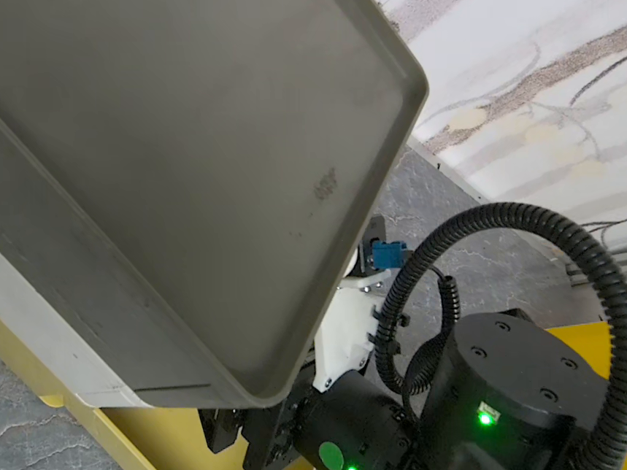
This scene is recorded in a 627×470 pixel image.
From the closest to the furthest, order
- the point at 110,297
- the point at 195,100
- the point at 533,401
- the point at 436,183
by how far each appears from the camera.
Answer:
the point at 110,297 < the point at 195,100 < the point at 533,401 < the point at 436,183

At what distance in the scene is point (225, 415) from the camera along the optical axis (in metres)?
0.271

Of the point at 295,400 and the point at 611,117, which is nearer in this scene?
the point at 295,400

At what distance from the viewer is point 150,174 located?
0.148 m

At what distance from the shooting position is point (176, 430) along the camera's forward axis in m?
0.340

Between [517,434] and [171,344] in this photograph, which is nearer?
[171,344]

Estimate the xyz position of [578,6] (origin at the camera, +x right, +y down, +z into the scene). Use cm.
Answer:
(26.6, -22.7, 57.3)

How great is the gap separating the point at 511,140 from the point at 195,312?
0.680 metres

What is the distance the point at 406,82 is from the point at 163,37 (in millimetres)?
151

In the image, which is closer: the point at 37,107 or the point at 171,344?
the point at 37,107

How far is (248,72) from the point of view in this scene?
0.193m

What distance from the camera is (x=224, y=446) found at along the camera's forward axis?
284mm

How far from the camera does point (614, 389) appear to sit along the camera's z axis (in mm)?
193

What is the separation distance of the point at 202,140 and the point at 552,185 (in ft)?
2.474

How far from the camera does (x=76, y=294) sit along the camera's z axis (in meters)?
0.158

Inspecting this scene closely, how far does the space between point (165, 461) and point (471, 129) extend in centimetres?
57.6

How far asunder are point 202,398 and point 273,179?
3.08 inches

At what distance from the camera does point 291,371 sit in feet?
0.534

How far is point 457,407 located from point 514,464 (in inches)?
0.97

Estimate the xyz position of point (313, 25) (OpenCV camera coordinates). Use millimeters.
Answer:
(-1, -94, 233)

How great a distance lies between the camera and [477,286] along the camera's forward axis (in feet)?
2.310

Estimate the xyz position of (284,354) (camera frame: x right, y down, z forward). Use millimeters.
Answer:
(-11, 37, 168)

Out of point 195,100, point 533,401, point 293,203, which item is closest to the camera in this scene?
point 195,100
